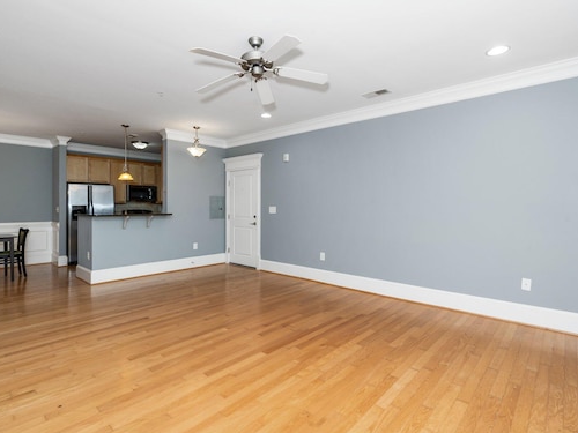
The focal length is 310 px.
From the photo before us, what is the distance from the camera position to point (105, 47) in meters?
2.82

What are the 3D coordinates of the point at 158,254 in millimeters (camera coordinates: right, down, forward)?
(-2431, 719, 5854)

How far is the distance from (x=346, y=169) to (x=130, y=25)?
3284mm

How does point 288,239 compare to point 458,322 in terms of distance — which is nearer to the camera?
point 458,322

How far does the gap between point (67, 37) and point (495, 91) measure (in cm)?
428

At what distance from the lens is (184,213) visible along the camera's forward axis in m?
6.21

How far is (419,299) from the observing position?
4094 millimetres

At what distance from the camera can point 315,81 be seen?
268 cm

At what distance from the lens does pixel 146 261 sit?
5.67 metres

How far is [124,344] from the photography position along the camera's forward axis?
2.85 metres

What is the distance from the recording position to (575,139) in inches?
122

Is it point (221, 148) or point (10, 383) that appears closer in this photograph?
point (10, 383)

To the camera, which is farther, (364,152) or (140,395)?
(364,152)

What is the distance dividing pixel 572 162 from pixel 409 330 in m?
2.34

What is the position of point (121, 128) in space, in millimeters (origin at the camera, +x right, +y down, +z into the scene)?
(-3045, -1595, 5732)

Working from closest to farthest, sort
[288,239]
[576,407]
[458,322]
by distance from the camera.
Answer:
[576,407], [458,322], [288,239]

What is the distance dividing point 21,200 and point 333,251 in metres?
6.55

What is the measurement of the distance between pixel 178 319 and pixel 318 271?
8.05 ft

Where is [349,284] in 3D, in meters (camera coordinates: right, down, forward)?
(0.93, 1.05, 4.80)

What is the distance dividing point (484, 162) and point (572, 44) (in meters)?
1.25

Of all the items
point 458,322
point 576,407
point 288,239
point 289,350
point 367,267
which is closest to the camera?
point 576,407

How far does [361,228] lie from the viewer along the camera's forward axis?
4.70 m

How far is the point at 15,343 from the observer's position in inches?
112
